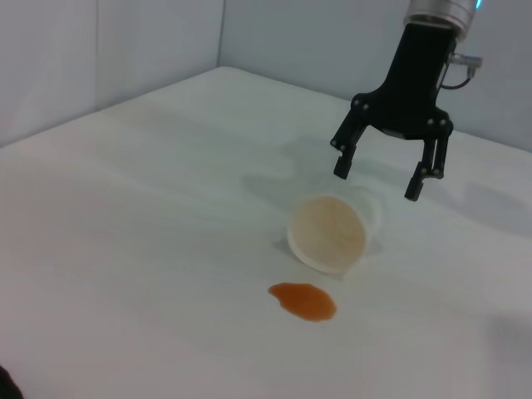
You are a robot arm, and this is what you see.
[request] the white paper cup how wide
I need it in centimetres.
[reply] 7.2 centimetres
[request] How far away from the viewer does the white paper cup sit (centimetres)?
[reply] 45.6 centimetres
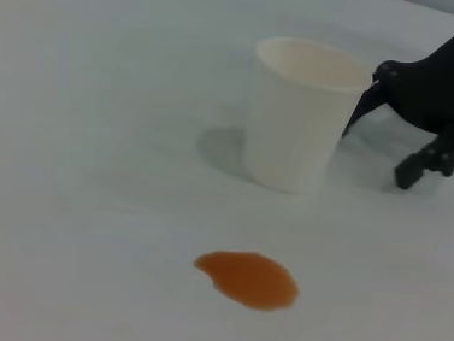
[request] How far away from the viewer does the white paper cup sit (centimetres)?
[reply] 41.0 centimetres
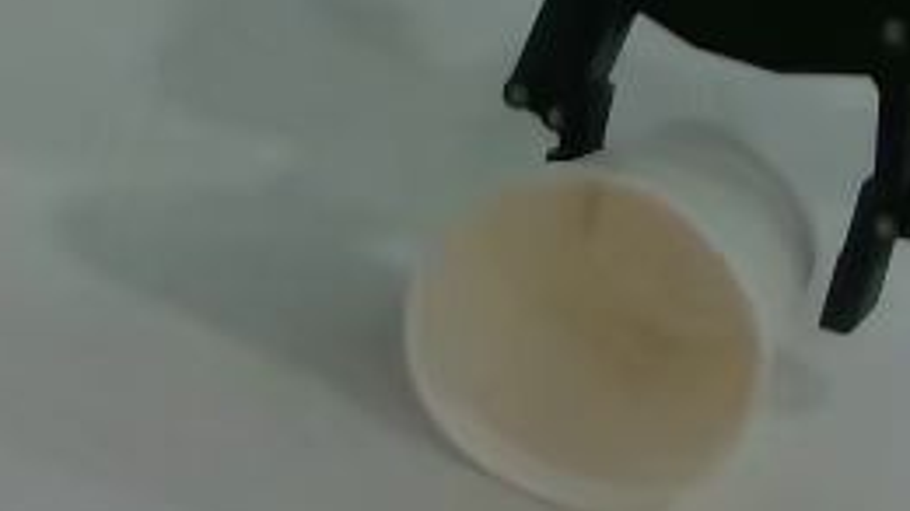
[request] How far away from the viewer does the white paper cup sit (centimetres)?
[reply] 44.8 centimetres
